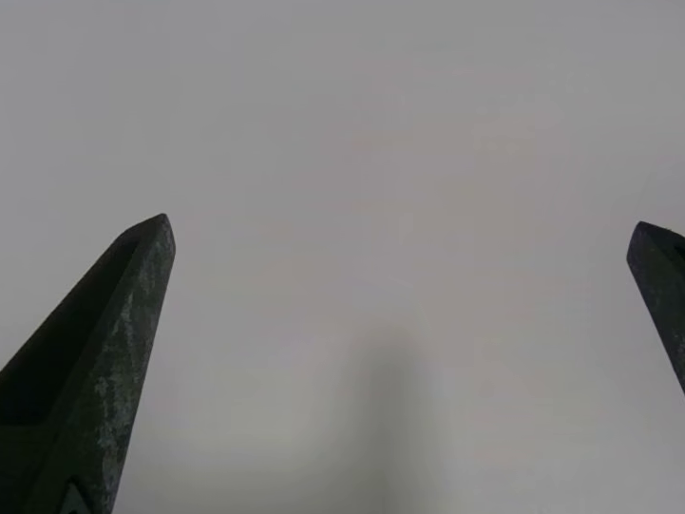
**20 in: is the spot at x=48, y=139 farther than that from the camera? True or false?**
False.

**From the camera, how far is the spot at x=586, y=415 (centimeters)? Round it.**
Approximately 20 cm.

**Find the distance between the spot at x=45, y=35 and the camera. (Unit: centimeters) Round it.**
Approximately 32 cm.

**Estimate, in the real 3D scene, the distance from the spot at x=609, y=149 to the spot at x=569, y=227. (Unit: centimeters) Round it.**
Approximately 5 cm.

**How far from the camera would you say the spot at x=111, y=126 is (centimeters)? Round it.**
Approximately 28 cm.

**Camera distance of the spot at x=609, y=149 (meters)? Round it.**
Approximately 0.26 m.

